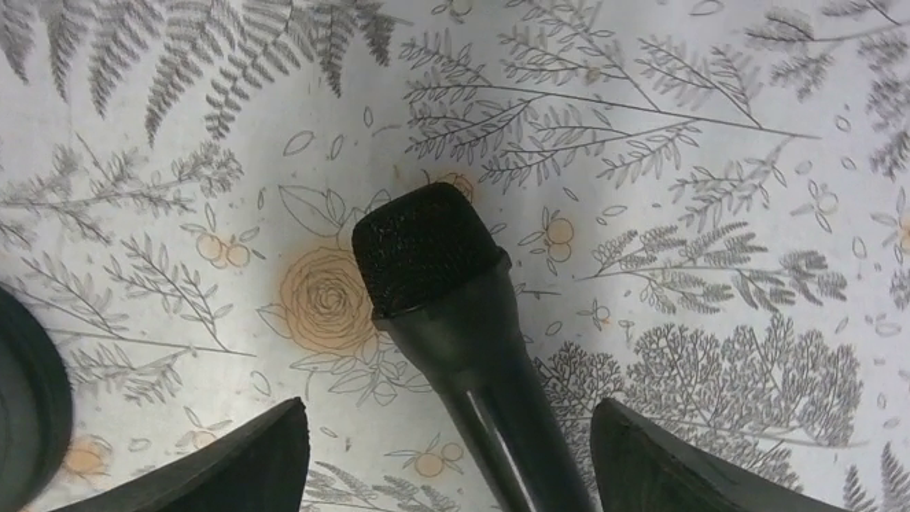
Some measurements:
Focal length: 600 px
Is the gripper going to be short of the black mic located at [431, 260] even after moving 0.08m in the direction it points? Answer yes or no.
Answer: No.
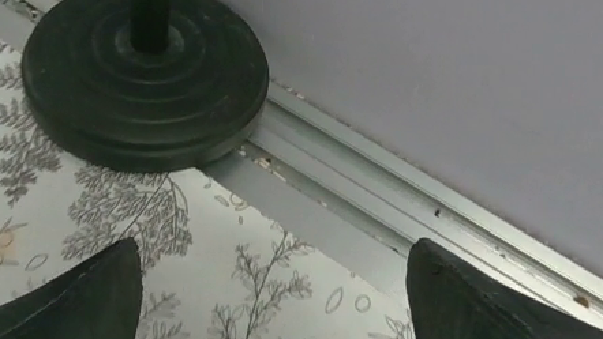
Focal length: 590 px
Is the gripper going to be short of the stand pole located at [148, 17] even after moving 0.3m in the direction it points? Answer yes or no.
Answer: No.
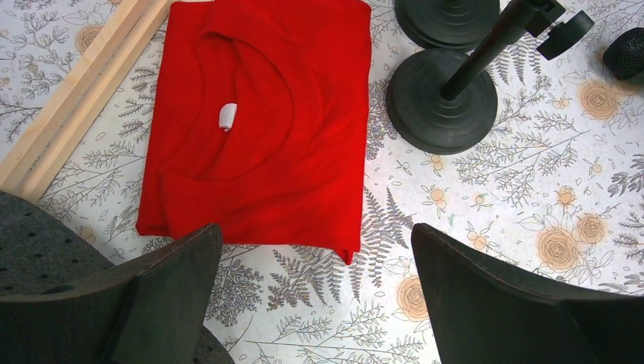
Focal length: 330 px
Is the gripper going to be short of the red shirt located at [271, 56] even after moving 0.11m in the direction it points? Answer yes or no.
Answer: Yes.
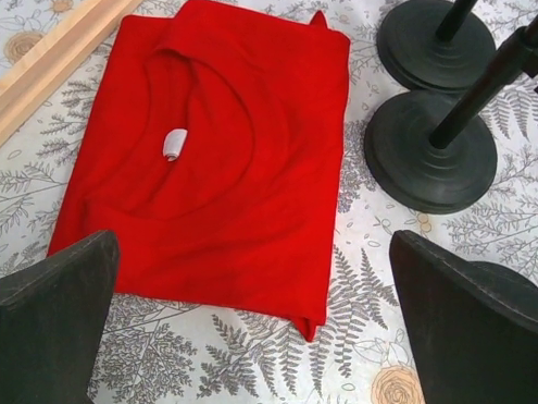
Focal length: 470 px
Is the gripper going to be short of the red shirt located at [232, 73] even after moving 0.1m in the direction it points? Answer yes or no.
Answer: Yes.
